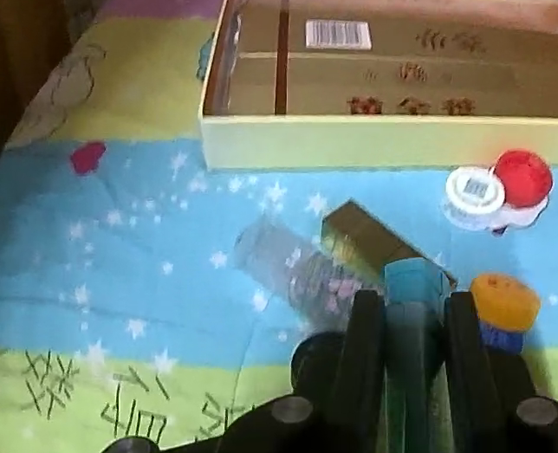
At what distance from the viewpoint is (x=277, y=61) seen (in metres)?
0.313

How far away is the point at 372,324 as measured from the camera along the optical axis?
0.364ft

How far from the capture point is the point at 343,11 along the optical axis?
0.349 meters

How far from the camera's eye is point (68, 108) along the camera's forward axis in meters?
0.296

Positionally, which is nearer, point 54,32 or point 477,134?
point 477,134

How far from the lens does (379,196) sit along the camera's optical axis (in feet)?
0.824

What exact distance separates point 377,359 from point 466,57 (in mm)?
275

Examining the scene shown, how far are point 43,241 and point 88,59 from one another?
14.8 centimetres

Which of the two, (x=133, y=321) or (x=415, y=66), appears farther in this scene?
(x=415, y=66)

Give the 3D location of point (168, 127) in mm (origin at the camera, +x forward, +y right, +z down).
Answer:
(286, -62, -52)

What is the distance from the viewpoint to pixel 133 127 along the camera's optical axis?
0.937ft

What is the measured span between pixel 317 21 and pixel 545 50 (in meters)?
0.164

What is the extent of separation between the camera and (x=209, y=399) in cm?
19.0

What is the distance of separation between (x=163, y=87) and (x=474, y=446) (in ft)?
0.918

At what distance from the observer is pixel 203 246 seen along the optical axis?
234 millimetres

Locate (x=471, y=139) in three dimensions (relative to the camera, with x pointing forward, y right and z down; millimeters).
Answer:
(244, 93, -42)

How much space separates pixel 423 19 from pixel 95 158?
240mm

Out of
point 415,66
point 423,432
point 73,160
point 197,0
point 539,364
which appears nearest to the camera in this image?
point 423,432

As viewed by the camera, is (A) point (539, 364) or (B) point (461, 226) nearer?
(A) point (539, 364)

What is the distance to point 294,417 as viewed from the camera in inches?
3.30

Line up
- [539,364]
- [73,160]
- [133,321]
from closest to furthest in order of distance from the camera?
[539,364] < [133,321] < [73,160]

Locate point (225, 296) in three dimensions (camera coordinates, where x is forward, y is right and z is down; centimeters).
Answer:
(21.8, -2.3, 2.9)

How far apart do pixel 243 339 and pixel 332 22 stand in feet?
0.749
